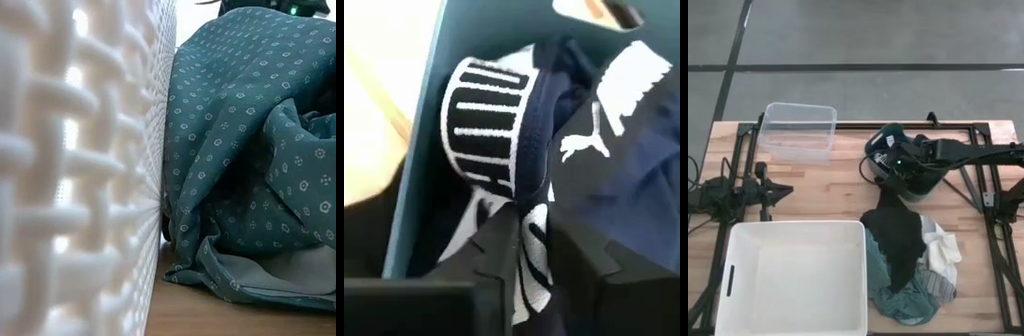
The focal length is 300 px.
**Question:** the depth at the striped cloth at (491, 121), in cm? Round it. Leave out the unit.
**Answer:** 10

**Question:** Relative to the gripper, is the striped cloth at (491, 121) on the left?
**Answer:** Yes.

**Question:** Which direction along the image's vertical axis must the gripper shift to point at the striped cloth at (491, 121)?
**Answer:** up

